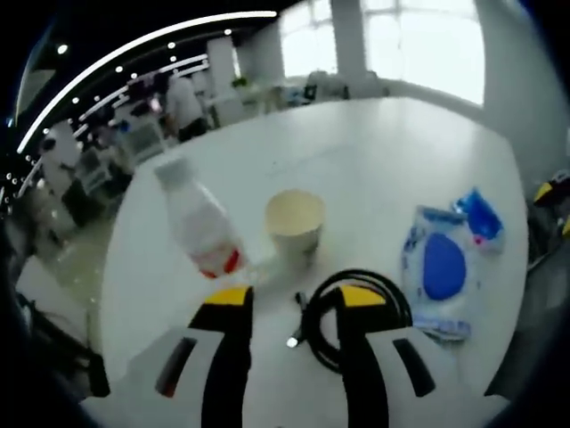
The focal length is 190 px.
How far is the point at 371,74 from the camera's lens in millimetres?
1262

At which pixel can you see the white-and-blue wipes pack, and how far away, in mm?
(436, 273), 181 mm

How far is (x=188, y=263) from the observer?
0.826 feet

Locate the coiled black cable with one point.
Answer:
(313, 324)

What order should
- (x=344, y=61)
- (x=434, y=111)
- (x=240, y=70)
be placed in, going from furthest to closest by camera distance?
(x=240, y=70)
(x=344, y=61)
(x=434, y=111)

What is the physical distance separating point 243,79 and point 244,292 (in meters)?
3.592

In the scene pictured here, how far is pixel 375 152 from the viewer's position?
0.461 meters

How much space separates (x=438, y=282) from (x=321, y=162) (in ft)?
1.158

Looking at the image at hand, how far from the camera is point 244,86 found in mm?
2746

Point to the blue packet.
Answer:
(481,217)

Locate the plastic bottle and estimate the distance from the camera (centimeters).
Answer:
(199, 223), 13.2 centimeters

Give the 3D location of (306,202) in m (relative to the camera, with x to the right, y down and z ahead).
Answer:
(0.017, -0.007, 0.214)

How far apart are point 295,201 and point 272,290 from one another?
110 millimetres

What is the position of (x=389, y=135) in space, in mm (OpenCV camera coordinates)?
(342, -260, 564)

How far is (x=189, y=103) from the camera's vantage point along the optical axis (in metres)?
1.773

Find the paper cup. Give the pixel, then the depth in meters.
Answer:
(295,223), 0.192 meters

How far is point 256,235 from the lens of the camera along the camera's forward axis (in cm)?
28.4

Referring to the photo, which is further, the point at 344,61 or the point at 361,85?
the point at 344,61

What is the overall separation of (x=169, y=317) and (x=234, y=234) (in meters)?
0.166

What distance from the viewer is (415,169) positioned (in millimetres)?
381

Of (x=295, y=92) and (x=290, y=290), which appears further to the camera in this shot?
(x=295, y=92)

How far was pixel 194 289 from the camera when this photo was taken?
21.8cm
